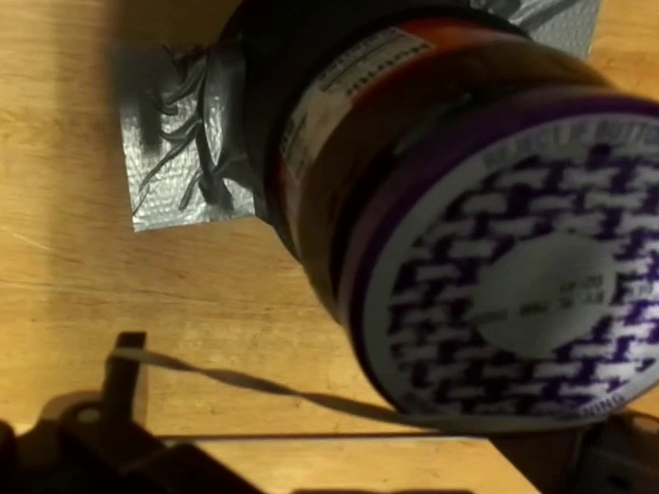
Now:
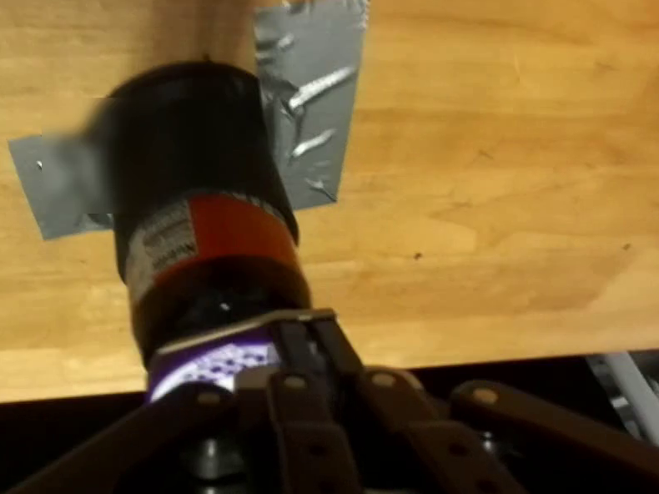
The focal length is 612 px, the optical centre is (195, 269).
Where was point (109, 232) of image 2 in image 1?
[224, 222]
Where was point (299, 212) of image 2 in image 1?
hidden
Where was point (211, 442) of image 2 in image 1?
on the gripper
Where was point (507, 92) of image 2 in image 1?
out of view
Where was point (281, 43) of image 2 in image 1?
out of view
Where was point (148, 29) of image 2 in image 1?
out of view
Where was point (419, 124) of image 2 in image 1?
out of view
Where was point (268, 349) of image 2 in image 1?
moved
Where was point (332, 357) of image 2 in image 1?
on the gripper
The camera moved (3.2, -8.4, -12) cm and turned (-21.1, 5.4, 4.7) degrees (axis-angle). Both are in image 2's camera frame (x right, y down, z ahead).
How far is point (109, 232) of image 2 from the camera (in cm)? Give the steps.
In image 1: (224, 222)
Lens distortion: small
Corrected for the turn = (224, 222) rotated by (21.1, -5.4, -4.7) degrees = (151, -23)
Disparity in y = -23 - 232 = -255 px
Pixels from centre = -23 - 269 = -292 px
Depth = (focal length * move down - pixels from centre * move ahead) / disparity = (612 * (-8.4) - (-292) * (-12)) / (-255) = (-5140.8 - 3504) / (-255) = -8644.8 / (-255) = 33.9 cm
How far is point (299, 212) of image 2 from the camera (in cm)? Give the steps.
In image 1: hidden, so can't triangulate
Depth ~ 35.4 cm
